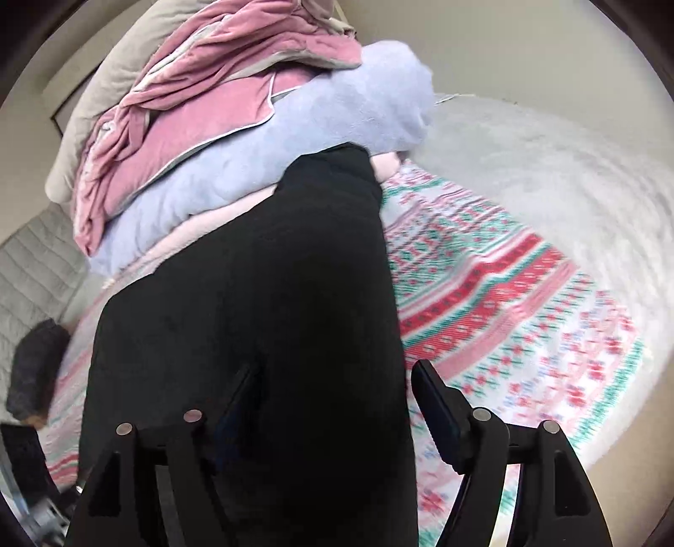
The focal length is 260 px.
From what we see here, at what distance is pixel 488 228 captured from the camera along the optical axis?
227mm

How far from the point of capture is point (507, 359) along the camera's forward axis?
150 mm

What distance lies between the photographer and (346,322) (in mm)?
123

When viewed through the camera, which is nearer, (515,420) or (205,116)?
(515,420)

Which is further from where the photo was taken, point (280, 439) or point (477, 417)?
point (280, 439)

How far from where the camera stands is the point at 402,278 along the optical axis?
22.8 centimetres

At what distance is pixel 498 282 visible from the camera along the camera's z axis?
0.187 meters

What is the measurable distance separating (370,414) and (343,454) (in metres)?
0.021

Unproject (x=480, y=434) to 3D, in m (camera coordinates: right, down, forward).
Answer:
(0.045, 0.045, 0.066)

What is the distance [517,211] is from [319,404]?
276 millimetres

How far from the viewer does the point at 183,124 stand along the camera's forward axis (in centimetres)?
27.8

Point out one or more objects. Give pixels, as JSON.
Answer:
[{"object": "dark garment", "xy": [33, 366]}]

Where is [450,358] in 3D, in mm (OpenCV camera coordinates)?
(78, 46, 169)

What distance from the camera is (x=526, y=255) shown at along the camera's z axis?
19.2cm

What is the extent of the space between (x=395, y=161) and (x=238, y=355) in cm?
29.8

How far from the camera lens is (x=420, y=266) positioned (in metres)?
0.230

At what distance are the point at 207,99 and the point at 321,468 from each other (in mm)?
424

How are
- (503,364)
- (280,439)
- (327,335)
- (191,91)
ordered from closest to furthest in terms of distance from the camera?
(280,439)
(327,335)
(503,364)
(191,91)
